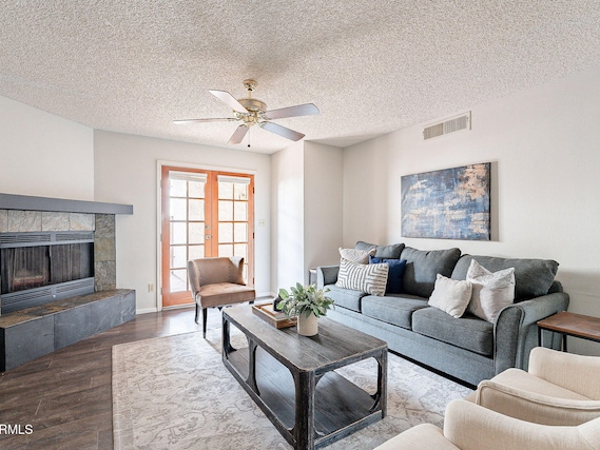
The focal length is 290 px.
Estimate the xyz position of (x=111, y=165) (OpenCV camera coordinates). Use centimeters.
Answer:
(-266, -83, 405)

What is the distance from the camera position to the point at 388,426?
6.04ft

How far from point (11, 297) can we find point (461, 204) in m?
4.86

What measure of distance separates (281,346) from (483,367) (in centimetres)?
151

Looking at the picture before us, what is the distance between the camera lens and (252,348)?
2.15 metres

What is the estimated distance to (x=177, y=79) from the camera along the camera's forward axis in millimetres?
2575

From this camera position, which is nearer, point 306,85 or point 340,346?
point 340,346

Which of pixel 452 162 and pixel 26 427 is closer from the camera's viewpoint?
pixel 26 427

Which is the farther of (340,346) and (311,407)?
(340,346)

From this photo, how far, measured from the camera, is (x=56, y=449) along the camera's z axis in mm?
1634

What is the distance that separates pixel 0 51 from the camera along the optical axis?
2.12m

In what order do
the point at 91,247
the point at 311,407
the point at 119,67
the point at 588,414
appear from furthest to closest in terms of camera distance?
the point at 91,247 → the point at 119,67 → the point at 311,407 → the point at 588,414

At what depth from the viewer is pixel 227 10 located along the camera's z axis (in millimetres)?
1745

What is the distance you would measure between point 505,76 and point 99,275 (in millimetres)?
5091

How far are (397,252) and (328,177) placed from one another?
69.3 inches

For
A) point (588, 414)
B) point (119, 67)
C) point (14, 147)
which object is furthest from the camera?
point (14, 147)

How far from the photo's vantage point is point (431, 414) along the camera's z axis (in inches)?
77.4

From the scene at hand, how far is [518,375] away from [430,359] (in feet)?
3.12

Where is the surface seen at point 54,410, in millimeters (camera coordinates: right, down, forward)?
(-1697, 1280, 1983)

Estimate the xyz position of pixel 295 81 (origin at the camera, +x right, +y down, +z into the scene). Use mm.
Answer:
(-41, -1299, 2648)

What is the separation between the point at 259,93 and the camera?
288 centimetres

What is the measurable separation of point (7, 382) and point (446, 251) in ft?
13.7

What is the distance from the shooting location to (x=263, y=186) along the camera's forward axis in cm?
528
